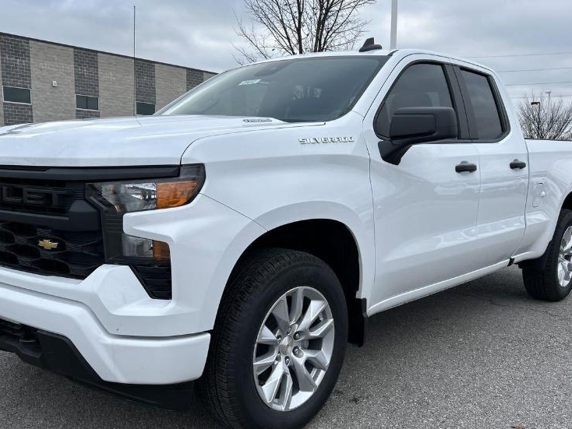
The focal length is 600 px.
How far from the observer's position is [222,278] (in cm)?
228

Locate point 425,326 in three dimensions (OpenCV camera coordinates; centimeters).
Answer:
(104, 84, 447)

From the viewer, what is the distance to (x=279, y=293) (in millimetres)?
2508

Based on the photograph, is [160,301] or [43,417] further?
[43,417]

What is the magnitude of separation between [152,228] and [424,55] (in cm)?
237

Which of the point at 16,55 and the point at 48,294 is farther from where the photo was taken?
the point at 16,55

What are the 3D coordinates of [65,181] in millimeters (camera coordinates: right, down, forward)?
(-827, -125, 2238)

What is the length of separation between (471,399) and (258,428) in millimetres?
1297

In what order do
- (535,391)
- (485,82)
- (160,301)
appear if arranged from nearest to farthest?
(160,301) < (535,391) < (485,82)

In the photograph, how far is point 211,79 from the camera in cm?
440

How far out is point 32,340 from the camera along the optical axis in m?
2.36

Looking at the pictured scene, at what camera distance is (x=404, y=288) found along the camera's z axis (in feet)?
11.1

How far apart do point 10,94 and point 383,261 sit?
104 ft

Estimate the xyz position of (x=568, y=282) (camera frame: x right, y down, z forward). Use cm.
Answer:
(252, 61, 540)

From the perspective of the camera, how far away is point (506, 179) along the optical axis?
4213mm

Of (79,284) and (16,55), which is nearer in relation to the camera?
(79,284)

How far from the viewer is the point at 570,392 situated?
3.31 meters

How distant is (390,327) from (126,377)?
2656mm

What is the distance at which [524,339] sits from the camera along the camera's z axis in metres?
4.24

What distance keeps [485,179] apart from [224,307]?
227cm

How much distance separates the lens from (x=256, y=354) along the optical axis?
2.61 metres

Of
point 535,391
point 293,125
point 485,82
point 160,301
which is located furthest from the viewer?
point 485,82

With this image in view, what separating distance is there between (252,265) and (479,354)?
2095 millimetres
